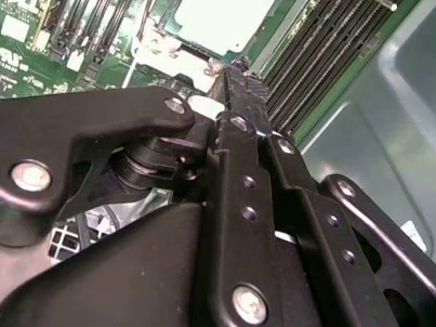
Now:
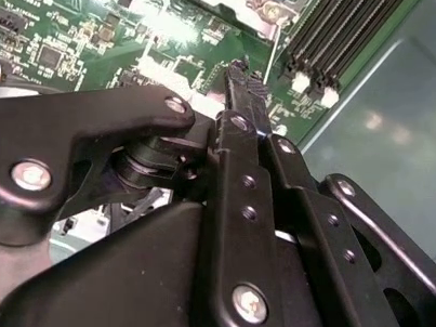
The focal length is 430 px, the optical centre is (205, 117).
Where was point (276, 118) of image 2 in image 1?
hidden
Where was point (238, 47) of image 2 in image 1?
hidden
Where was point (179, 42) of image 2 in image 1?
hidden
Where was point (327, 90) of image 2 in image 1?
hidden
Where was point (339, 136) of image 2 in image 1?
hidden
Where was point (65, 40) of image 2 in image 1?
hidden
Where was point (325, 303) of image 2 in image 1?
on the gripper
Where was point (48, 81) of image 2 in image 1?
hidden
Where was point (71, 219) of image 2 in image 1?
hidden
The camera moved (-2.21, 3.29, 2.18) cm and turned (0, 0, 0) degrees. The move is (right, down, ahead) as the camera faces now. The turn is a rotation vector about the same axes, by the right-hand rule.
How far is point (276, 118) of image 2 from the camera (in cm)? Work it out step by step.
Same point in image 1: hidden, so can't triangulate
Estimated depth ≈ 27.1 cm
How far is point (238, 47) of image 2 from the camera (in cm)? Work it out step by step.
Same point in image 1: hidden, so can't triangulate
Estimated depth ≈ 24.4 cm
